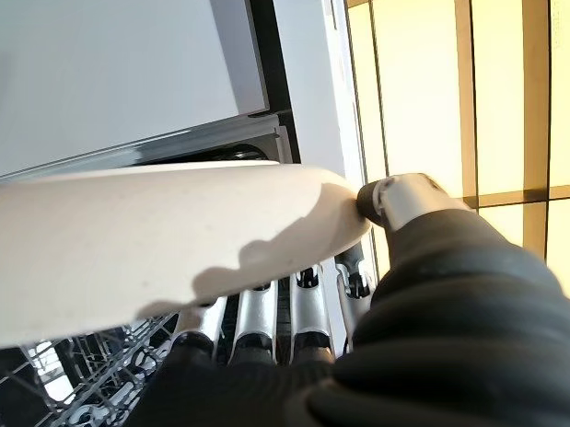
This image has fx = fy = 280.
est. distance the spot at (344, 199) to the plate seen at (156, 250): 6.5 cm
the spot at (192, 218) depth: 8.1 cm
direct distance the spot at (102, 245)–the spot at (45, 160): 39.1 cm
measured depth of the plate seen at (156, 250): 7.6 cm
